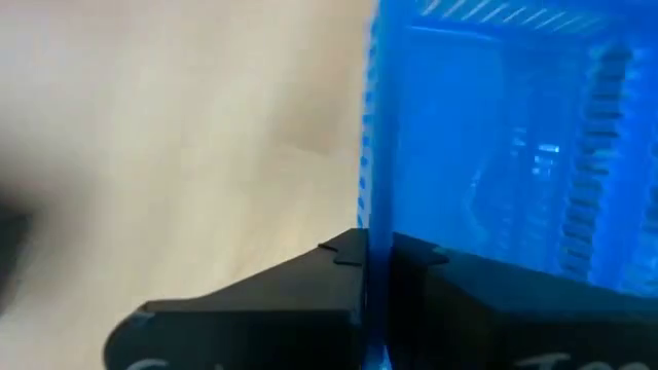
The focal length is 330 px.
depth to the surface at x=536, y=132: 191 mm.
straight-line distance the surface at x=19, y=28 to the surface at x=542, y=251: 337 mm.
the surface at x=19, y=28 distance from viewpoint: 189 mm.
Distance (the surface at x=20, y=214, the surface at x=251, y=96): 158 mm.
